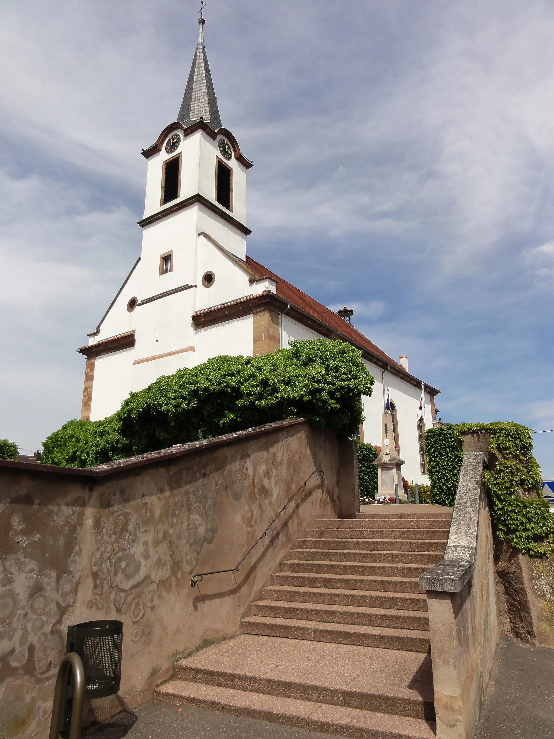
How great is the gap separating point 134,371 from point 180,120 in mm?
12628

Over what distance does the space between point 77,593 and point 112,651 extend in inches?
24.5

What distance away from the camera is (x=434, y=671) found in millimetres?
3627

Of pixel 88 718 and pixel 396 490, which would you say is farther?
pixel 396 490

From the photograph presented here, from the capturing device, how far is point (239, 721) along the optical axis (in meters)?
4.18

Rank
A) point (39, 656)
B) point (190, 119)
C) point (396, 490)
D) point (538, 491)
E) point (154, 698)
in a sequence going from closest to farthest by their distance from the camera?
point (39, 656), point (154, 698), point (538, 491), point (396, 490), point (190, 119)

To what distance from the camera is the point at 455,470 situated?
594 inches

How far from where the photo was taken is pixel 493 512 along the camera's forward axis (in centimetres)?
715

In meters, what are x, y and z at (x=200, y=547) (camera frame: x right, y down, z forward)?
(-0.84, 1.95, 5.59)

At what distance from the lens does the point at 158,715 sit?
436 cm

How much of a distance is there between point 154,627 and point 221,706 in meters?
0.95

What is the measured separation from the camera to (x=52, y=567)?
3975mm

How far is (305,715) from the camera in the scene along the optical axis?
407 centimetres

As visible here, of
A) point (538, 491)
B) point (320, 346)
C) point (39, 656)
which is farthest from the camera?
point (320, 346)

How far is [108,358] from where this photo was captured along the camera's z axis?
2166 centimetres

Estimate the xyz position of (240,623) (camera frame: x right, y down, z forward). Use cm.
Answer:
(-43, 302, 607)

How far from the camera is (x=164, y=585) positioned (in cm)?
504

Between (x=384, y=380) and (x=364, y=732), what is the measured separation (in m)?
22.2

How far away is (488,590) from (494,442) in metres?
2.27

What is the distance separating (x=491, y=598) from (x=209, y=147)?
19663 millimetres

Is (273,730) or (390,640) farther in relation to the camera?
(390,640)

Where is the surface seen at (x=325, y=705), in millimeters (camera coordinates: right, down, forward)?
(399, 2774, 4223)
